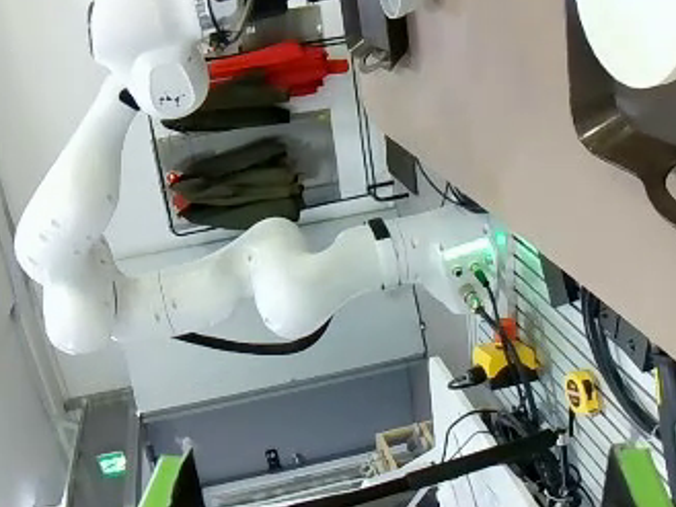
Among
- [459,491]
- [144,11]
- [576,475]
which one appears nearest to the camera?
[144,11]

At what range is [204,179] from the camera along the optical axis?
4.34 meters

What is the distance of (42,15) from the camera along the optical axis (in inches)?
155.27

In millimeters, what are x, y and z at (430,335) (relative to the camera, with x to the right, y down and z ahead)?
(600, 536, 4812)

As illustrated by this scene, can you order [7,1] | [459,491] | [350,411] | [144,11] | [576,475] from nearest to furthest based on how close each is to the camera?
[144,11] → [576,475] → [459,491] → [7,1] → [350,411]

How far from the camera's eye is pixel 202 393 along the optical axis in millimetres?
4710

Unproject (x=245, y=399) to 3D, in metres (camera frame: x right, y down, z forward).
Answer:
(-0.609, 0.947, 4.778)

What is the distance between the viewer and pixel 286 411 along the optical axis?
484.9 centimetres

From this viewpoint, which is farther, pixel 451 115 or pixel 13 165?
pixel 13 165

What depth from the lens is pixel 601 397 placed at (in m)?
0.90

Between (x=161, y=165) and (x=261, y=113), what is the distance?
665 millimetres

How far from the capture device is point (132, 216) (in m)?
4.41

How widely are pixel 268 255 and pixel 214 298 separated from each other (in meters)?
0.10

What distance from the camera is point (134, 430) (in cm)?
439.9

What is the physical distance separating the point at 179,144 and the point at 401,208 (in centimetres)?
143.2

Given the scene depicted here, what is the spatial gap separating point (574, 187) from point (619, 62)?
215mm

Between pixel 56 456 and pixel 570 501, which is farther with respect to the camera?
pixel 56 456

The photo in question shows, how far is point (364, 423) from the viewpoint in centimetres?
496.7

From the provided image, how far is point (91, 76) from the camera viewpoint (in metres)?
4.12

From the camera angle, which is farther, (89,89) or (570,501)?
(89,89)

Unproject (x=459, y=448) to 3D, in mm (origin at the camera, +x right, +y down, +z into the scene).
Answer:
(213, 347, 1283)

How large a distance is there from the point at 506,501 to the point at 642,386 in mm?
469

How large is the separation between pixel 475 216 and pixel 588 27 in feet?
2.55
